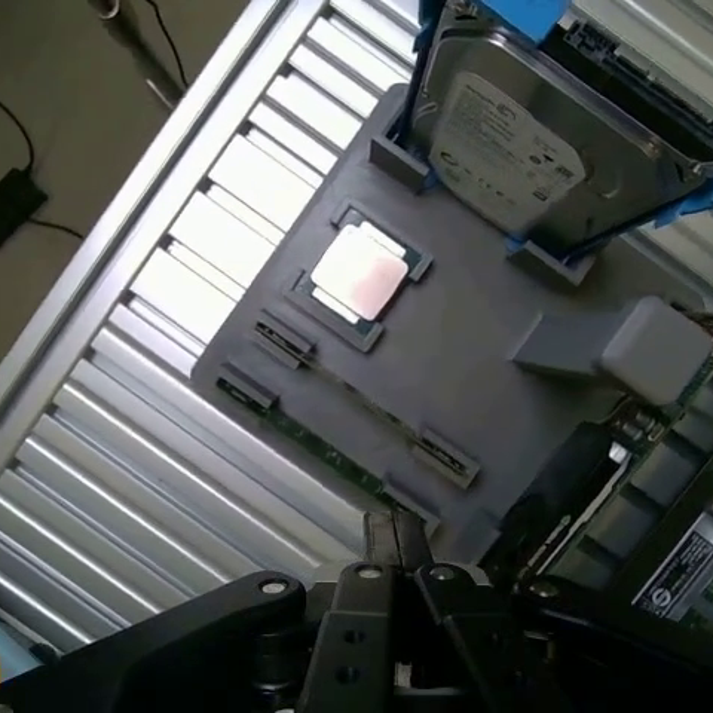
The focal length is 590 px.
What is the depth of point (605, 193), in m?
0.22
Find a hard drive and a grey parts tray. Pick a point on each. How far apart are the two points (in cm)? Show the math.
Hard drive: pixel (556, 137), depth ≈ 20.4 cm
Grey parts tray: pixel (430, 363), depth ≈ 32.8 cm
Difference across the image ≈ 8.4 cm
Depth difference = 32.8 − 20.4 = 12.4 cm
Total distance = √(difference across the image² + depth difference²) = √(8.4² + 12.4²) = 15.0 cm
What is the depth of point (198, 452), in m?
0.35
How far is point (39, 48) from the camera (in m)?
1.17
